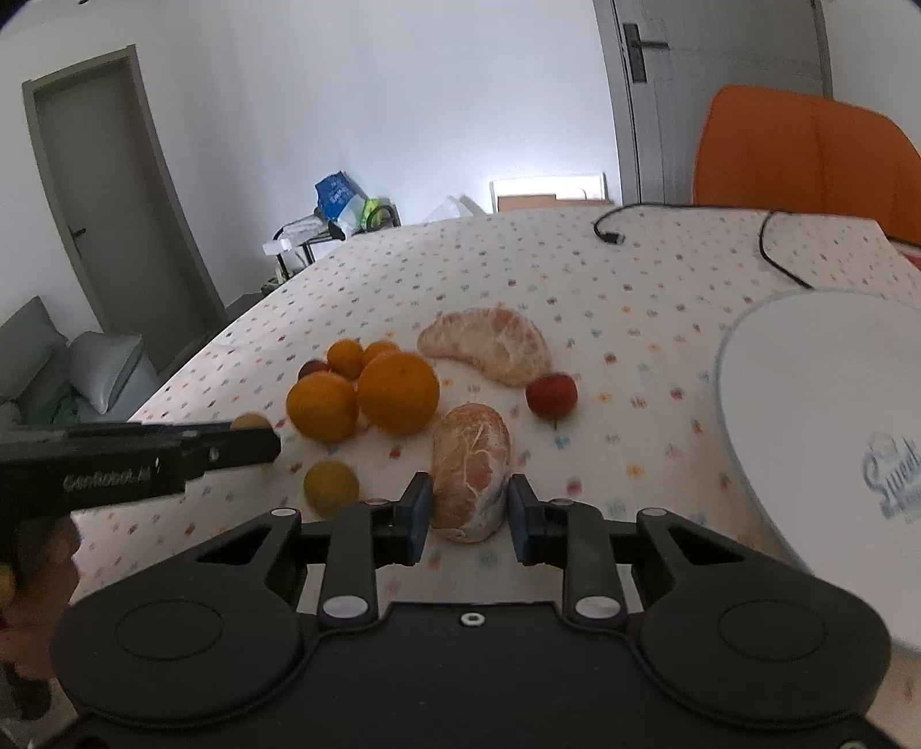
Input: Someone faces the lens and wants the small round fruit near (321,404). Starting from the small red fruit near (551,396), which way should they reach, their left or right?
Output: Right.
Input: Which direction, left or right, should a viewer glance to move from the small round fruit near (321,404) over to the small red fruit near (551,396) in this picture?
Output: Right.
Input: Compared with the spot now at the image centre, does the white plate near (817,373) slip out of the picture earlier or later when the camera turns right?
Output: Later.
